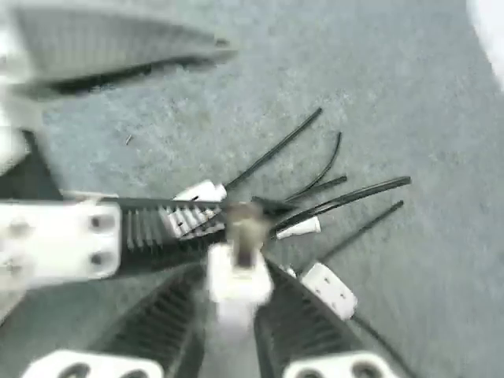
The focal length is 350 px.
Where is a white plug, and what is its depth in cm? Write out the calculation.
Location: (320, 281)
Opposite edges: (309, 270), (353, 311)
Size in pixels = √((353 - 309)² + (311 - 270)²) = 60 px
Physical size ≈ 5.2 cm
Distance = focal length · physical size / size in pixels = 350 · 5.2 / 60 = 30.3 cm
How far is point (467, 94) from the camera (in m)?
0.39
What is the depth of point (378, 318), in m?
0.34
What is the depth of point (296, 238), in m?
0.33
